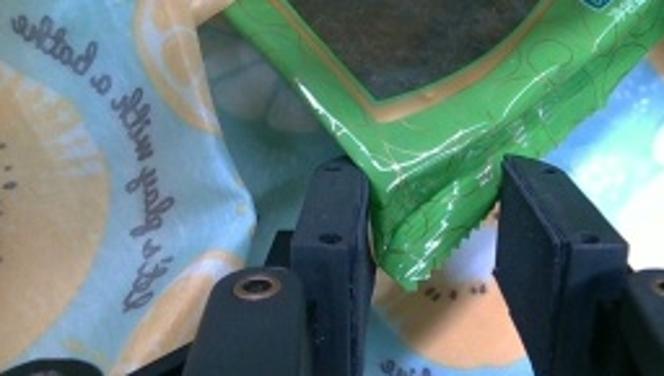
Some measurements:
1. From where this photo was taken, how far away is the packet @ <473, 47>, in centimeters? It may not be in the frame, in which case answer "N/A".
It's roughly 9.8 cm from the lens.
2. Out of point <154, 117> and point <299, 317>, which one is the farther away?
The farther one is point <154, 117>.
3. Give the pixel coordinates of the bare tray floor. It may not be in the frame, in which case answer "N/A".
N/A
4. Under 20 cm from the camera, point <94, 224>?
Yep.
